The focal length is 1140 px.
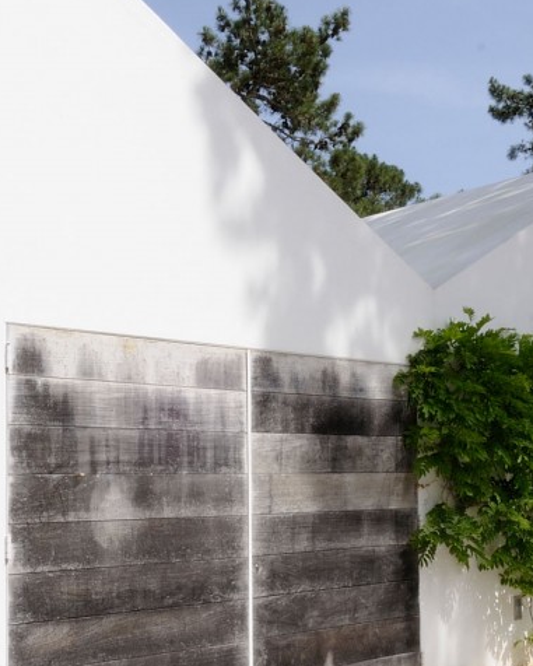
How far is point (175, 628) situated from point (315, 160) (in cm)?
2068

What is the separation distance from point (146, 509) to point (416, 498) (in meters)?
2.46

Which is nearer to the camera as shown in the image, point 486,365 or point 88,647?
point 88,647

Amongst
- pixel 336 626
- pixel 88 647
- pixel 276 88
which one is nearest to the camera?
pixel 88 647

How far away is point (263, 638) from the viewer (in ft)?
23.7

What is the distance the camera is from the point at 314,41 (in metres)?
25.3

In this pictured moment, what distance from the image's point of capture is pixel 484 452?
816 cm

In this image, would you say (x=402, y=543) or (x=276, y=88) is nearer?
(x=402, y=543)

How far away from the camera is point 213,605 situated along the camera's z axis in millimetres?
6961

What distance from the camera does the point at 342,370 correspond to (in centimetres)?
785

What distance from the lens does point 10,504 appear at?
599 cm

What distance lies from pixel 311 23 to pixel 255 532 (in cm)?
2001

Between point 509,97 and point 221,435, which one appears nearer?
point 221,435

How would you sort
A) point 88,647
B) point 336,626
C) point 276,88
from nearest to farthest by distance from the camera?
point 88,647 → point 336,626 → point 276,88

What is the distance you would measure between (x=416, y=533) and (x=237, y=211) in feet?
9.05

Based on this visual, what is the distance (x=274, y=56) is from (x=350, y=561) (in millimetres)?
19200

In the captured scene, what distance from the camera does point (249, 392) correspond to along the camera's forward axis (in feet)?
23.8

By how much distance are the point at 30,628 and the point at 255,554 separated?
1.66 meters

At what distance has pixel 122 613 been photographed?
6.48 meters

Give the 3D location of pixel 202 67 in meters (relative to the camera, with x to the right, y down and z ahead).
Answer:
(-0.40, -1.66, 7.00)

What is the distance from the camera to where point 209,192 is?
276 inches

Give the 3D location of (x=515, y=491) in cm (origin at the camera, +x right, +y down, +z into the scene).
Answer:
(182, 115, 839)

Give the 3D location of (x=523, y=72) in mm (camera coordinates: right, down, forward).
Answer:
(6960, -7046, 30076)
